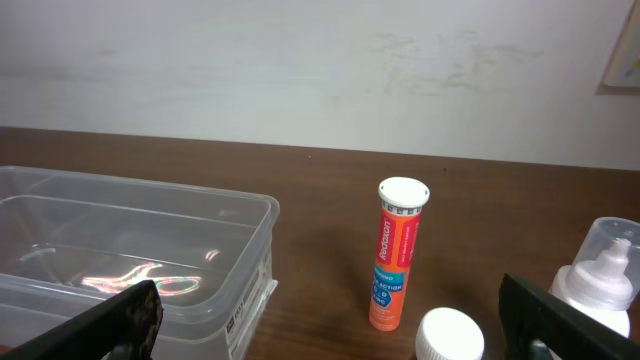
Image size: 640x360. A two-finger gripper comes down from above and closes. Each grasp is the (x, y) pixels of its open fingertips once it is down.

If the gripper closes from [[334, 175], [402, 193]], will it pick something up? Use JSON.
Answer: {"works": false, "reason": "misses"}

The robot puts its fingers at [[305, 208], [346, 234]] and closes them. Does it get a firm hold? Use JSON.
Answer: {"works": false, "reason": "misses"}

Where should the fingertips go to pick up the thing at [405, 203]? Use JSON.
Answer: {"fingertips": [[361, 217], [439, 230]]}

